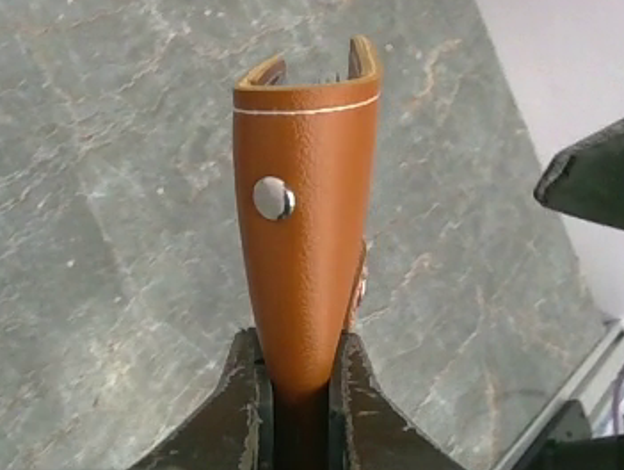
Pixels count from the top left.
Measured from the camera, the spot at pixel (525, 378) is 56.9 centimetres away.
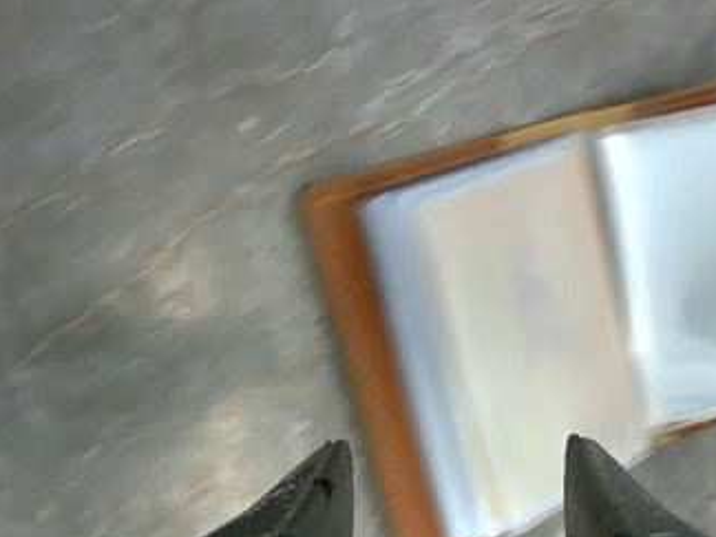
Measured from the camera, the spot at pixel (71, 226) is 18.3 centimetres away.
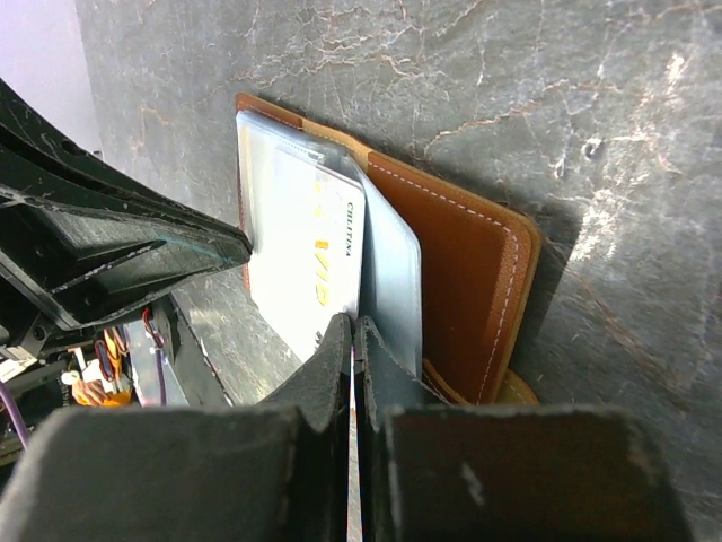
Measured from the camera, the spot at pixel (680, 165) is 7.4 centimetres away.
